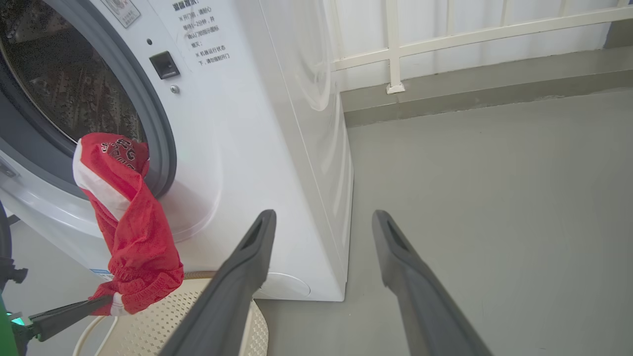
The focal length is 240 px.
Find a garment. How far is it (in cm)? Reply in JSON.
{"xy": [128, 232], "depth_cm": 29.2}
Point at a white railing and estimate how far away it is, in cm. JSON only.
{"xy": [395, 45], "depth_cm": 85.3}
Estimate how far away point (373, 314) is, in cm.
42.3
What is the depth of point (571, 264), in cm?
40.0
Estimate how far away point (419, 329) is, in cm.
5.9
